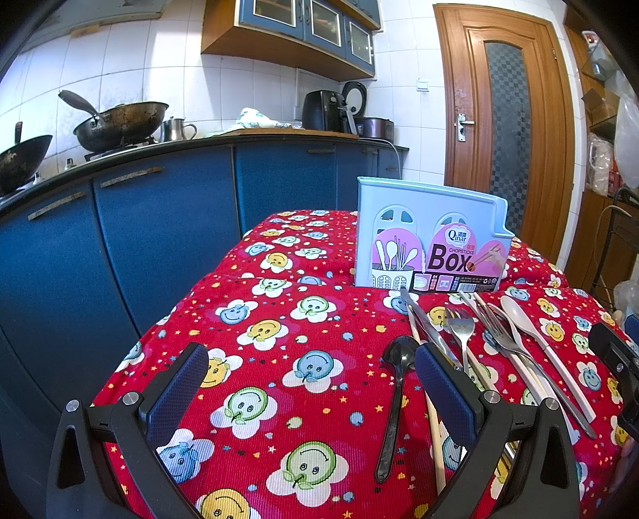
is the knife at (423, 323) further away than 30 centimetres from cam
Nope
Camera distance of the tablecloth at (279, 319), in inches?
8.4 inches
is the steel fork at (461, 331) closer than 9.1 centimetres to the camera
Nope
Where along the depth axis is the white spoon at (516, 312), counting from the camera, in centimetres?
18.6 centimetres
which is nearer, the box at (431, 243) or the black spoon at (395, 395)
The black spoon
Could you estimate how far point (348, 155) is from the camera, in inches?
38.3 inches
